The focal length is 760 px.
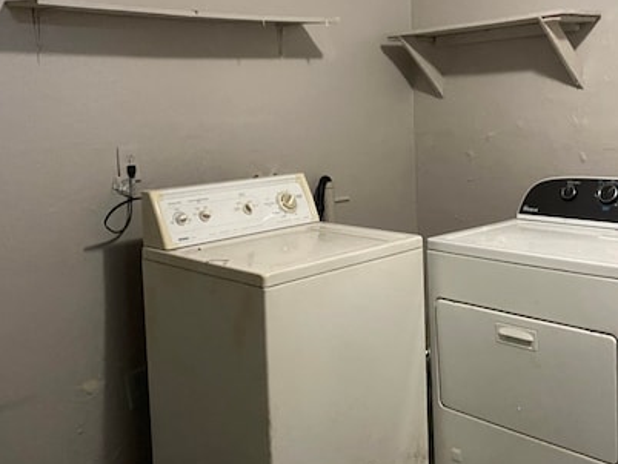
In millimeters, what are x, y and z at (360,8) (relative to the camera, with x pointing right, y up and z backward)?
(215, 936, -3142)

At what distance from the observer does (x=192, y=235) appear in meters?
2.39

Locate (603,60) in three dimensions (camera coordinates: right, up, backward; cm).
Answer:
(105, 61, -263)

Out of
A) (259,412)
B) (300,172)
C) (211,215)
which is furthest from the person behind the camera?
(300,172)

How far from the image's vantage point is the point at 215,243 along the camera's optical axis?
2421 mm

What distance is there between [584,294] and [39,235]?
163 cm

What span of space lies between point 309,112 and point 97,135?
878 millimetres

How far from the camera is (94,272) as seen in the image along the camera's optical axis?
2558 millimetres

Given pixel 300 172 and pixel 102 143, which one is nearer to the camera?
pixel 102 143

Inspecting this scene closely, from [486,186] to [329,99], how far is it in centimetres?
75

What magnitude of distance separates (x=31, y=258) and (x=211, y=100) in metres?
0.81

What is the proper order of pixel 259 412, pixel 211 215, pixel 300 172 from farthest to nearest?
pixel 300 172
pixel 211 215
pixel 259 412

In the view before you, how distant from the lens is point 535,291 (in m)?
2.10

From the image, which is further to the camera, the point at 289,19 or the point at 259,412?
the point at 289,19

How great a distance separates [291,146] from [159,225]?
804 millimetres

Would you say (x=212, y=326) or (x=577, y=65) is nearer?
(x=212, y=326)

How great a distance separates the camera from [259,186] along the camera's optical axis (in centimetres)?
261

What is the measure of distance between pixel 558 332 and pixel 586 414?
228 mm

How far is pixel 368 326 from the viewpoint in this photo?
2261 mm

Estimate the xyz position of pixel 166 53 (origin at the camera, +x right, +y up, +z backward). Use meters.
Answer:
(-0.49, 0.62, -2.63)

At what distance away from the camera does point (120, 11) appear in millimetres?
2368

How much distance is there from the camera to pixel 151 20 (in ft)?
8.48

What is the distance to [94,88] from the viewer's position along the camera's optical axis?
2487 mm
